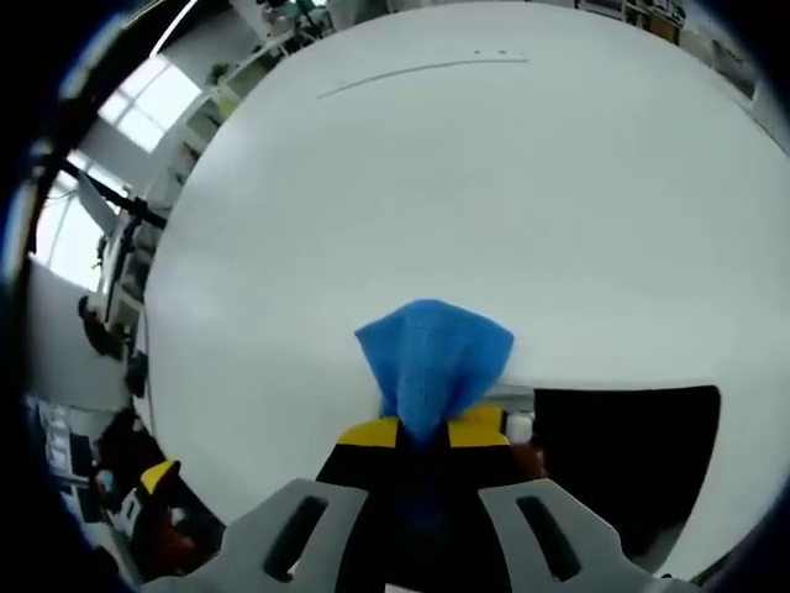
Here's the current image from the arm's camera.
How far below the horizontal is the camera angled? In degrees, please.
63
